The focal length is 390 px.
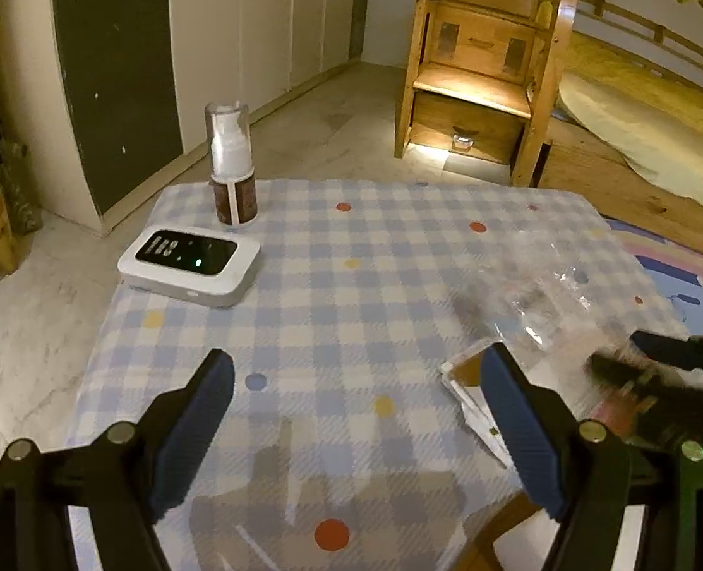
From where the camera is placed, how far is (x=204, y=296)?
22.3 centimetres

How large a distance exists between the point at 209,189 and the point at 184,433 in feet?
0.961

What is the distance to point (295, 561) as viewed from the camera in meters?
0.134

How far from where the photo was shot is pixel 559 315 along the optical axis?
0.246 m

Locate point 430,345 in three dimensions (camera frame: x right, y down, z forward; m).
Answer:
(0.046, 0.036, 0.224)

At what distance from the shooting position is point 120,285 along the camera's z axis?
0.247 m

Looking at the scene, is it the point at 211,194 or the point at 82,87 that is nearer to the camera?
the point at 211,194

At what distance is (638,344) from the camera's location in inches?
8.02

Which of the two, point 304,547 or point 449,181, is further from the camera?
point 449,181

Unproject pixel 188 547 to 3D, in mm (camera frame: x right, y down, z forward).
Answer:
(-71, 116, 131)

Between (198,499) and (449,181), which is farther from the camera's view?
(449,181)

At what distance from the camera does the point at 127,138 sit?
859mm

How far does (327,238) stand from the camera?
28.9 centimetres

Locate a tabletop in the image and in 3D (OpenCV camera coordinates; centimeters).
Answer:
(358,272), at (0.5, -0.9, 26.4)

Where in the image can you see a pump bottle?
(232,171)

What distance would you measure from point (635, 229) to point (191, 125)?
1.566 meters

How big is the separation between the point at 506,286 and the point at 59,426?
29.54 inches

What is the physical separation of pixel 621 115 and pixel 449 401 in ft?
4.157

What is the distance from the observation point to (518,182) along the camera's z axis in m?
1.221
